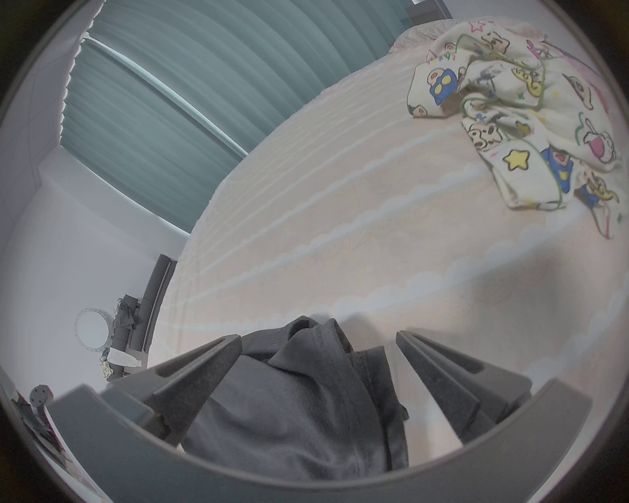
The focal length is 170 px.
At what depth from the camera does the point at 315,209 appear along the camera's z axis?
21.7cm

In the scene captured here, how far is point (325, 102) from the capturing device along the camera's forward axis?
53.0 cm

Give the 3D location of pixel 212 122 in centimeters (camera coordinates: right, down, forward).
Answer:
(-83.6, -106.0, 104.7)

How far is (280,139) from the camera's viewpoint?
61.8 cm

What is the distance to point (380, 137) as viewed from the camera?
0.674 ft

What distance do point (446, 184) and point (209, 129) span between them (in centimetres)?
167.9

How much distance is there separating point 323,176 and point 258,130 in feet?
4.46

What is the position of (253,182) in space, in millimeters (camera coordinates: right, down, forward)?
(-192, -221, 500)

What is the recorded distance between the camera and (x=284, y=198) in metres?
0.29

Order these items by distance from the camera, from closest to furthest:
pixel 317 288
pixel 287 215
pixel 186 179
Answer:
pixel 317 288
pixel 287 215
pixel 186 179

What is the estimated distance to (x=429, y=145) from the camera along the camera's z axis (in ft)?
0.48

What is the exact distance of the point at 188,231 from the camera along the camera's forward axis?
2090mm

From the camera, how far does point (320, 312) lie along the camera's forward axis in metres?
0.14

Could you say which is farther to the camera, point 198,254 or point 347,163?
point 198,254

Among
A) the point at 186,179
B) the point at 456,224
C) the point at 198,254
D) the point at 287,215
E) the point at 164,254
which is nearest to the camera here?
the point at 456,224

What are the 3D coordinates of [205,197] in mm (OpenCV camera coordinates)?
(-1243, -622, 1686)

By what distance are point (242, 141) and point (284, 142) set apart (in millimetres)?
1022

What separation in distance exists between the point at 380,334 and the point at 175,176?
2177 millimetres

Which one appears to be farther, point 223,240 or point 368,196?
point 223,240

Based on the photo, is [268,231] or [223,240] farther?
[223,240]

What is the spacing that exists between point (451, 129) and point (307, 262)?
0.23 meters

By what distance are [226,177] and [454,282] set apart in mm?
1424

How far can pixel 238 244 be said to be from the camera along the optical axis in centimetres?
32.6
